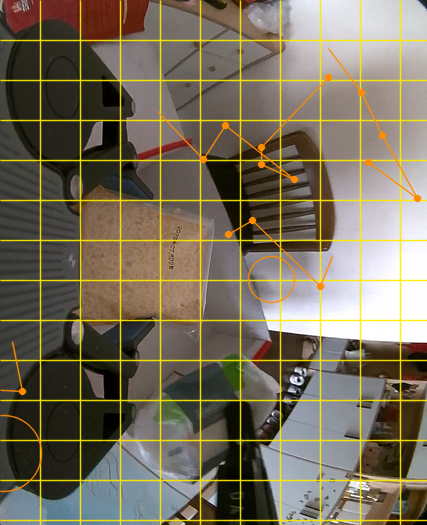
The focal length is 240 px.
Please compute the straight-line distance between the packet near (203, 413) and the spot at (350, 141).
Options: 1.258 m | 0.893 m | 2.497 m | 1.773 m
0.893 m

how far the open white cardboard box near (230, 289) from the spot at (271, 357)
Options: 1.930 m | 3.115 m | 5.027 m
1.930 m

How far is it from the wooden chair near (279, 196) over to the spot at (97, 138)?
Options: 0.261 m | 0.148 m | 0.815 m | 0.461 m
0.815 m

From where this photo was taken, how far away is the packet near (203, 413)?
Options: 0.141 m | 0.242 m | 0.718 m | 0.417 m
0.141 m

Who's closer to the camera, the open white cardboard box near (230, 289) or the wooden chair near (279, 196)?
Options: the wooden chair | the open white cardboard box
the open white cardboard box

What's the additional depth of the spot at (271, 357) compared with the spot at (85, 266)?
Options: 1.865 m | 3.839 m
1.865 m

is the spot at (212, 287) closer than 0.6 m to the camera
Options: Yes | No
Yes

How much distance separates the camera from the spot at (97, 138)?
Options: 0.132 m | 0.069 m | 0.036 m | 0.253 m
0.253 m

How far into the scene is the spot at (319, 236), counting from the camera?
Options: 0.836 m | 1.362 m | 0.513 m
0.836 m

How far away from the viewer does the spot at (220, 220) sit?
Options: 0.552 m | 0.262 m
0.262 m

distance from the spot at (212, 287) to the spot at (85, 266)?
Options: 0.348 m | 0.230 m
0.230 m

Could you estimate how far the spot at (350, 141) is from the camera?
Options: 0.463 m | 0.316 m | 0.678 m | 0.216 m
0.678 m

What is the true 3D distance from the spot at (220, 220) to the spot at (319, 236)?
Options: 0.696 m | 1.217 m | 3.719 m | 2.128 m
0.696 m

